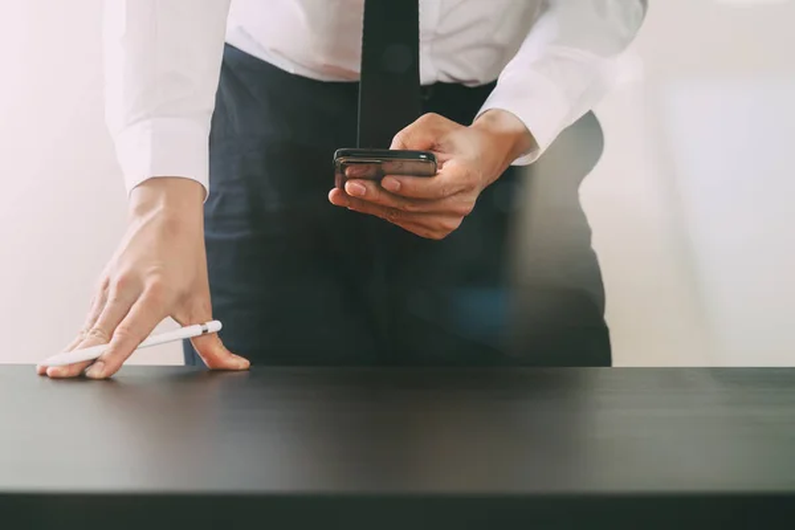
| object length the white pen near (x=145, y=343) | 16.1cm. |
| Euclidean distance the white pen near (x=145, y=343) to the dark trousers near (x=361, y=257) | 35.1cm. |
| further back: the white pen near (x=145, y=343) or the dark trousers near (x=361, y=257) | The dark trousers. |
